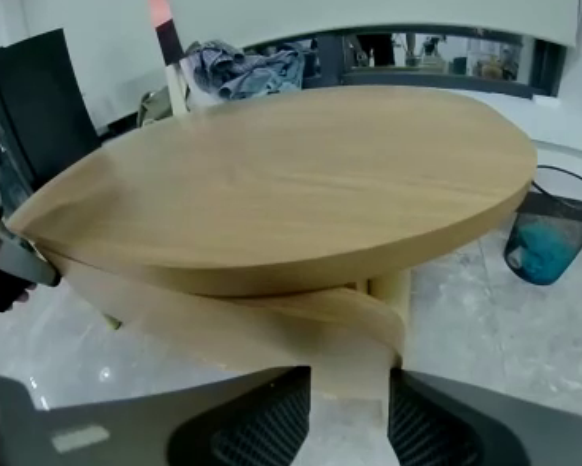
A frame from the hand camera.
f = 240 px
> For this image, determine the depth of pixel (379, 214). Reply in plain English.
8.0 centimetres.
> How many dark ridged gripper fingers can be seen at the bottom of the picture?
There are two dark ridged gripper fingers.
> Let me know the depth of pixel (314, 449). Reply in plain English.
About 33.2 centimetres from the camera.
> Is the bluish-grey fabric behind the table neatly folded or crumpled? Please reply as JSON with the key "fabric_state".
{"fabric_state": "crumpled"}
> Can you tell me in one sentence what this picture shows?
A gripper with two dark ridged fingers faces a light wooden table with a rounded top on a shiny grey floor, with crumpled bluish-grey fabric behind it and a dark bin off to the right.
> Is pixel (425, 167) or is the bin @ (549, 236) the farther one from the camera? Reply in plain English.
The bin @ (549, 236), by depth.
